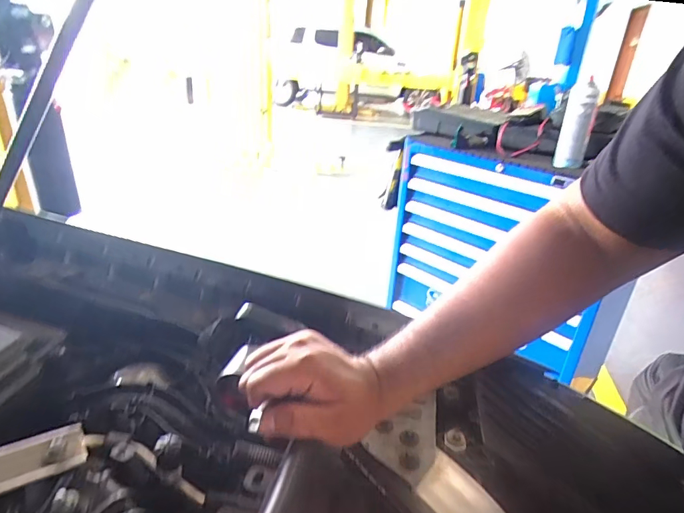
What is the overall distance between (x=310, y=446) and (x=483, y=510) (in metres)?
0.205

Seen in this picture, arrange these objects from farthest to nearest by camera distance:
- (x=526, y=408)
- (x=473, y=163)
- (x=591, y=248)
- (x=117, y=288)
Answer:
(x=473, y=163) → (x=117, y=288) → (x=526, y=408) → (x=591, y=248)

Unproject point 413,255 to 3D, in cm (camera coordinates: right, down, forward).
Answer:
(25.6, -0.4, 153.0)

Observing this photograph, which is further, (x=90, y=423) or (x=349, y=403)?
(x=90, y=423)

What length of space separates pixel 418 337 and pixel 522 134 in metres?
1.036

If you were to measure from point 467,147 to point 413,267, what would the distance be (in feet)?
1.581

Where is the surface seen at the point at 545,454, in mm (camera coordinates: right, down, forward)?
(217, 211, 456)

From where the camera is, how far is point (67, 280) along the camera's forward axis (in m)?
0.562

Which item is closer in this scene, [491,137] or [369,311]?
[369,311]

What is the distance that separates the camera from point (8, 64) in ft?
4.411

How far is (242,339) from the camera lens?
0.460 metres

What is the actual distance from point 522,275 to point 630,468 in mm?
259

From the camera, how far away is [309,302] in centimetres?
54.6

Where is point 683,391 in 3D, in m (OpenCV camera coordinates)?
(0.414, 0.163, 0.519)

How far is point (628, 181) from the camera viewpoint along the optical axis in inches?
11.88

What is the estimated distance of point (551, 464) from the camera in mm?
450

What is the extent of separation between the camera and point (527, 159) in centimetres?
114.5

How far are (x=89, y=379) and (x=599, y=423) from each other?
55.6 cm

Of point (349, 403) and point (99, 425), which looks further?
point (99, 425)

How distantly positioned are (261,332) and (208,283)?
0.463 feet

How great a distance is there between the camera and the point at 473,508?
396 mm

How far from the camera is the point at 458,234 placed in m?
1.412

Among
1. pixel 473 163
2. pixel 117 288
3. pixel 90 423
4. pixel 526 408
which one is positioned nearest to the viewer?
pixel 90 423
